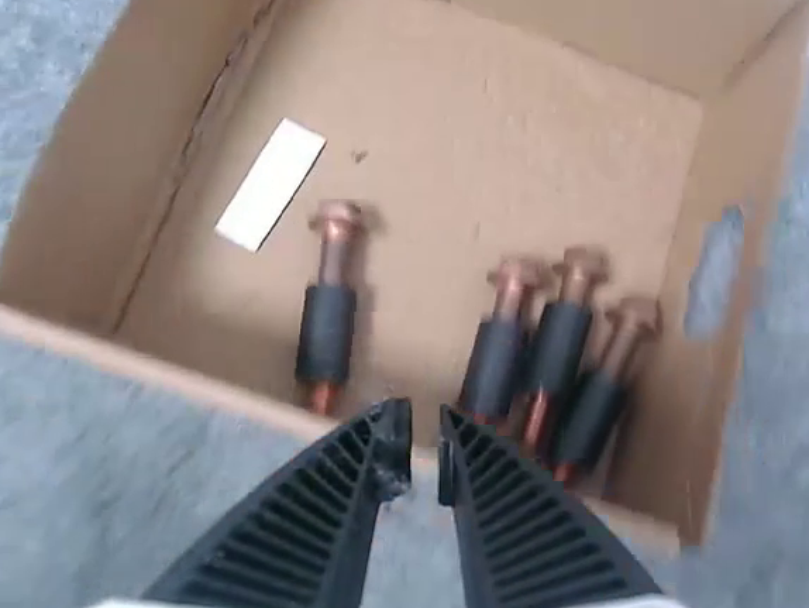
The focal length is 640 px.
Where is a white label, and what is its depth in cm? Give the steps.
Position in the image: (271, 185)
Edge pixels: (234, 242), (305, 129)
Size in pixels = √((305 - 234)² + (242 - 129)²) = 133 px
Actual size ≈ 5.1 cm
Depth = focal length × actual size / size in pixels = 640 × 5.1 / 133 = 24.5 cm
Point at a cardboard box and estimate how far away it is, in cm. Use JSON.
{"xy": [128, 227], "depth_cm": 21.3}
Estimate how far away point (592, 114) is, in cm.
26.2
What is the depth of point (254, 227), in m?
0.24
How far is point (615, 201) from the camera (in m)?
0.26
